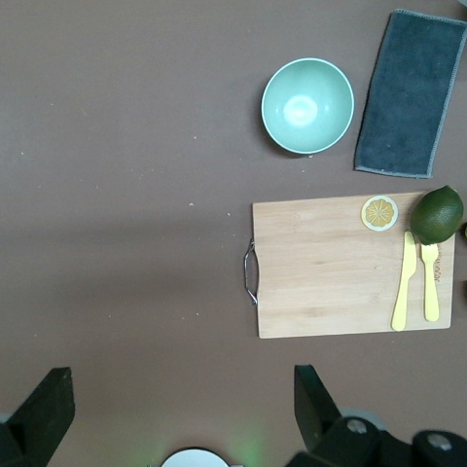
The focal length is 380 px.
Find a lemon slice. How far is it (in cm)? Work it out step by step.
Pixel: (378, 213)
Endpoints: (361, 213), (397, 213)
Span in the image = 397 - 361 = 36 px
True span ≈ 5.8 cm
Depth = focal length · true span / span in the image = 380 · 5.8 / 36 = 61.2 cm
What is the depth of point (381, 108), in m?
0.58
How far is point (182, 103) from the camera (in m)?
0.59
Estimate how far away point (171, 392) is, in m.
0.69
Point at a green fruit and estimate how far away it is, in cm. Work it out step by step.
Pixel: (437, 213)
Endpoints: (422, 197), (452, 234)
Span in the image = √((452 - 422)² + (234 - 197)²) = 48 px
True span ≈ 6.9 cm
Depth = focal length · true span / span in the image = 380 · 6.9 / 48 = 54.6 cm
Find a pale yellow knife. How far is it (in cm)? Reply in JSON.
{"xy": [409, 262], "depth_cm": 62.3}
